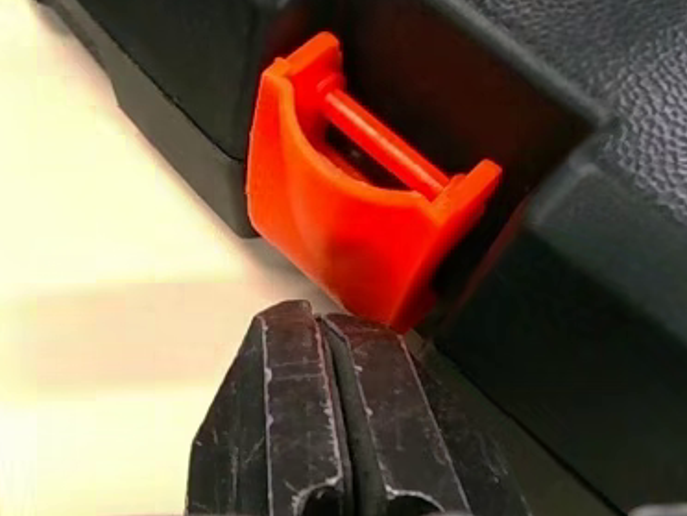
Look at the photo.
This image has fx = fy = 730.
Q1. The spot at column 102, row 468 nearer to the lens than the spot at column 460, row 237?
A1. No.

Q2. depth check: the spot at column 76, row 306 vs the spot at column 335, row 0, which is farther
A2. The spot at column 76, row 306.

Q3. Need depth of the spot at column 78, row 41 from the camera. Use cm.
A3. 15.7 cm.

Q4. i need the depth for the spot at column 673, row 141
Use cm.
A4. 7.9 cm.

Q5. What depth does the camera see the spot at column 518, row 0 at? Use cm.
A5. 8.7 cm.

